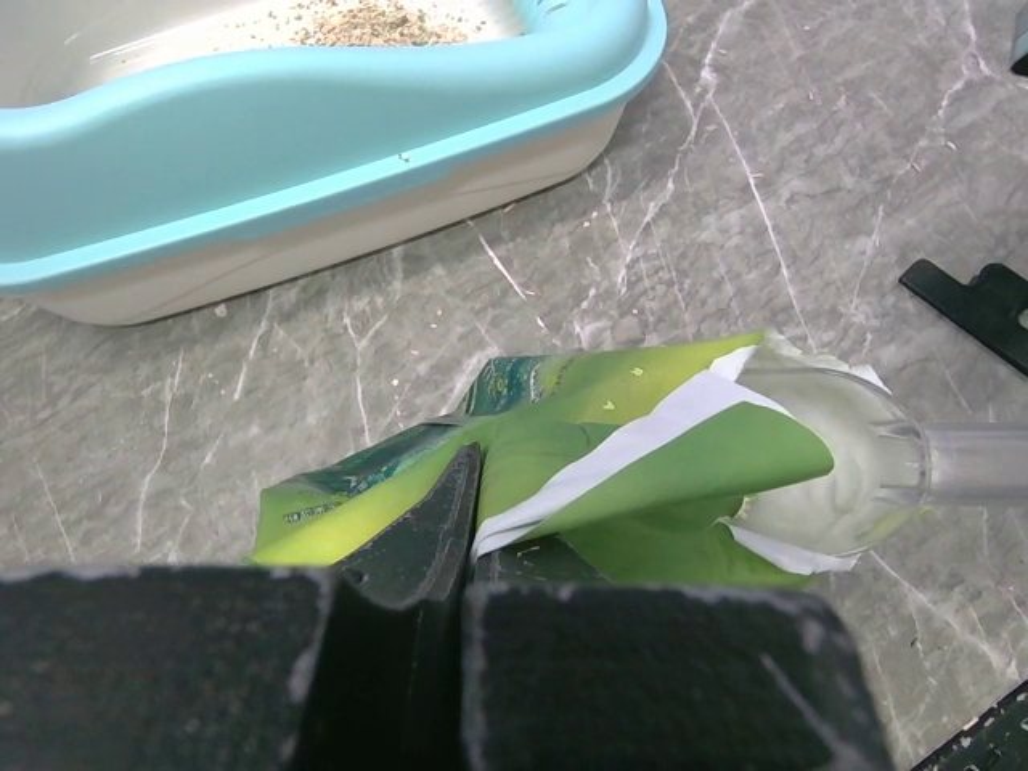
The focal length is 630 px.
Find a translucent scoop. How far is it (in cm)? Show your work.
Position in the image: (901, 466)
Edge pixels: (881, 538), (884, 390)
Size in pixels = √((884 − 881)² + (538 − 390)²) = 148 px
True size ≈ 4.6 cm
Depth = focal length × true size / size in pixels = 630 × 4.6 / 148 = 19.6 cm
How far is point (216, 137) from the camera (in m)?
0.308
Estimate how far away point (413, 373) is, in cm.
40.2
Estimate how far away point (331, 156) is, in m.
0.337
